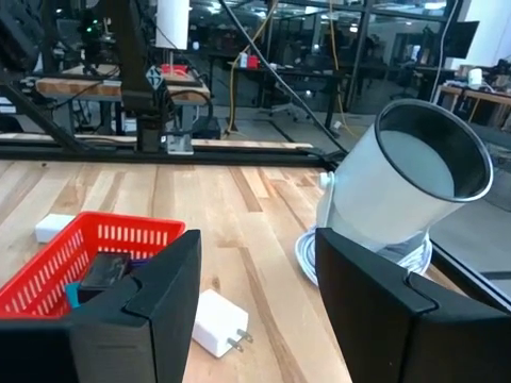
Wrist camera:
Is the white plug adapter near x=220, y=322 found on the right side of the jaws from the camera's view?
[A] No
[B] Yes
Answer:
[A] No
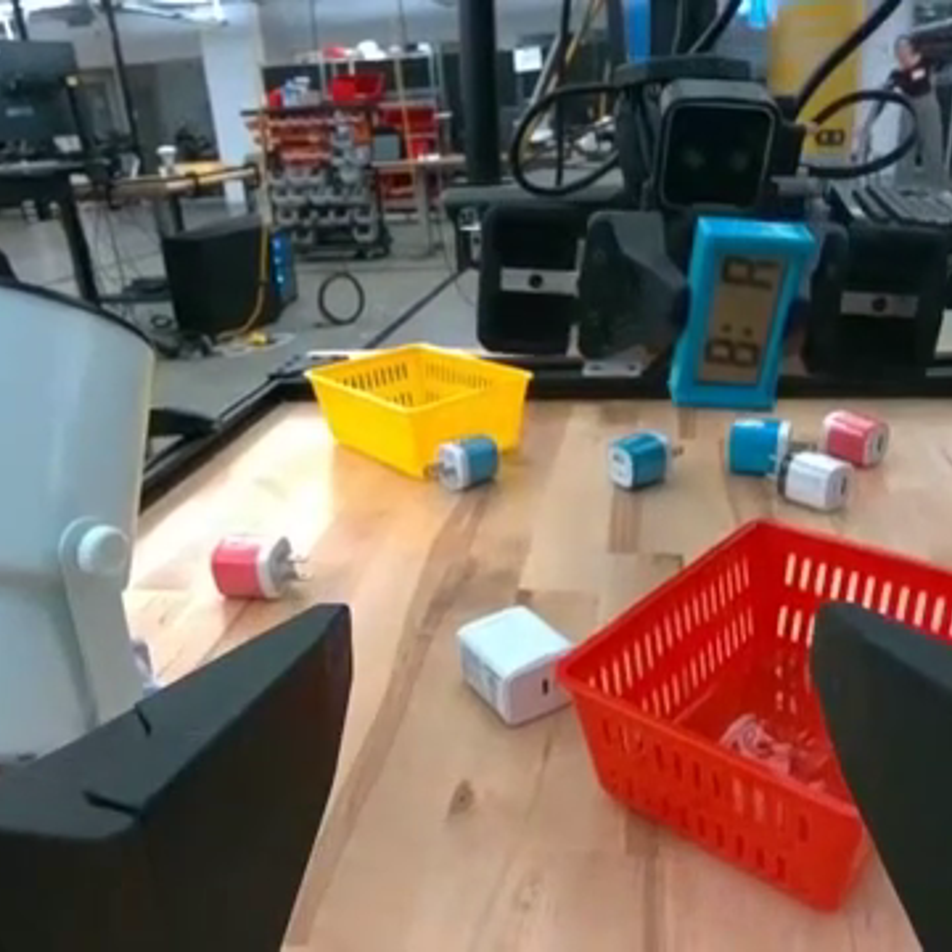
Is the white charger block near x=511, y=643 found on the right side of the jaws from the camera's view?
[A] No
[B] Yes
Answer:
[A] No
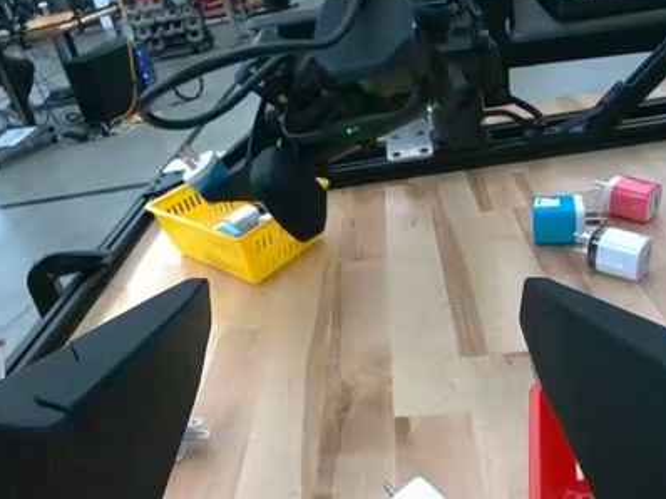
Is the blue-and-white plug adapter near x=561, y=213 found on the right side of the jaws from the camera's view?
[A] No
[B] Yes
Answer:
[B] Yes
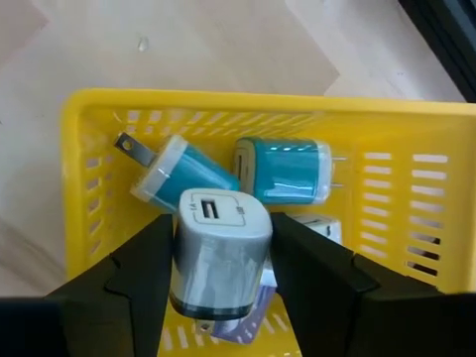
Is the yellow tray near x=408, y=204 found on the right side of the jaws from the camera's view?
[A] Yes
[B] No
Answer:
[A] Yes
